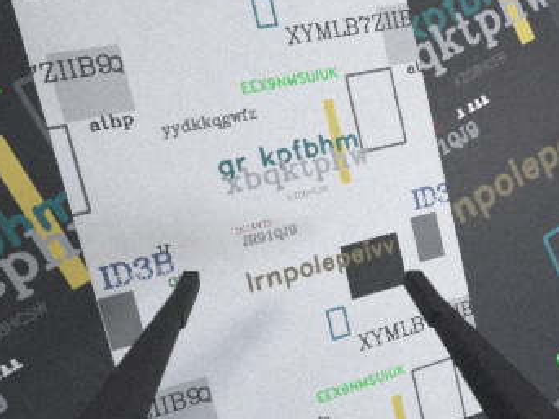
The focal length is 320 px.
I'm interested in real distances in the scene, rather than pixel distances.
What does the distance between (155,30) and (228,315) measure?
6.18 inches

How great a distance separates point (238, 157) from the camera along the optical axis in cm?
18.0

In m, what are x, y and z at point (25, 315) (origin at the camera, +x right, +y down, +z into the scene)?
(-0.128, 0.054, 0.157)

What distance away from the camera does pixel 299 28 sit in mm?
191

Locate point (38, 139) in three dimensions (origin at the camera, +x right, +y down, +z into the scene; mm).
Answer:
(-120, -34, 165)

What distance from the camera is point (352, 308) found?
184 mm

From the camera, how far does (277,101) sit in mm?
186

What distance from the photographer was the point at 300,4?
19.2 cm

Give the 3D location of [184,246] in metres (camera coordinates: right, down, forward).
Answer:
(-0.051, 0.021, 0.172)

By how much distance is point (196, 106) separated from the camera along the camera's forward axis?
179 millimetres

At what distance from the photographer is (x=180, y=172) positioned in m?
0.17

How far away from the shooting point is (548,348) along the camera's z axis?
0.665 feet

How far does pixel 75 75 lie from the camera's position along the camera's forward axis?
170 millimetres
